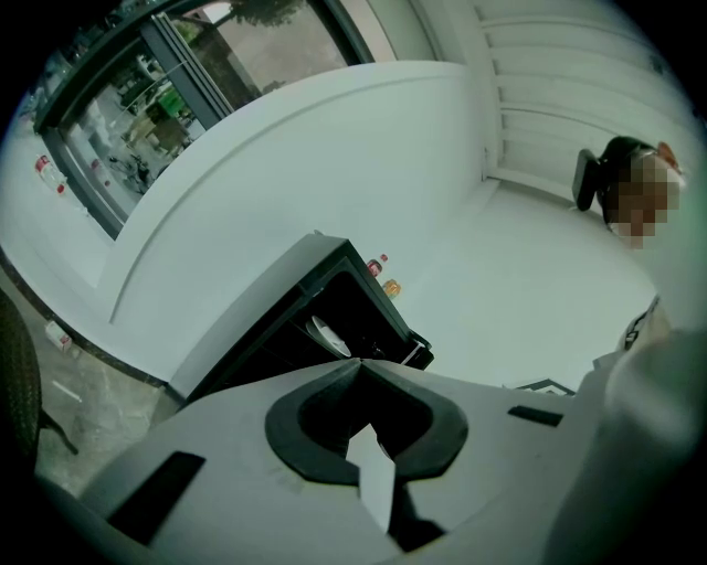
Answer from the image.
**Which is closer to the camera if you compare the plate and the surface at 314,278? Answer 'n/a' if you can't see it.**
The surface at 314,278 sits closer.

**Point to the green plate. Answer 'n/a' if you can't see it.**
n/a

